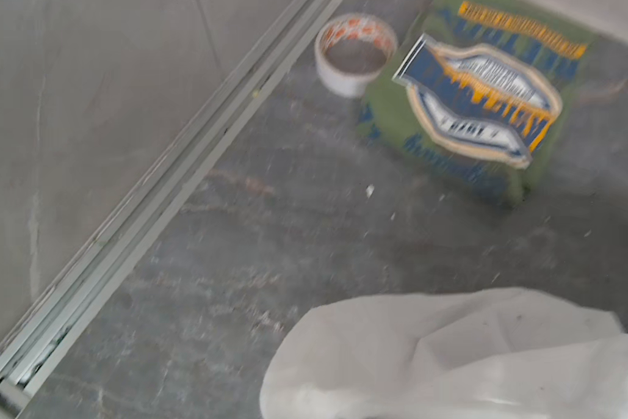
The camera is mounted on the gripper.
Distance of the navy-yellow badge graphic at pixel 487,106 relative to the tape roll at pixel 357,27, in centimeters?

roughly 18 cm

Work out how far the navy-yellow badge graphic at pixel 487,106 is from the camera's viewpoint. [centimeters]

roughly 41 cm

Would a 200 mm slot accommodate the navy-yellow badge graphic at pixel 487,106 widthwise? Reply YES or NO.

YES

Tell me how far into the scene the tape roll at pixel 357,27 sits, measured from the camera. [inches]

roughly 19 in

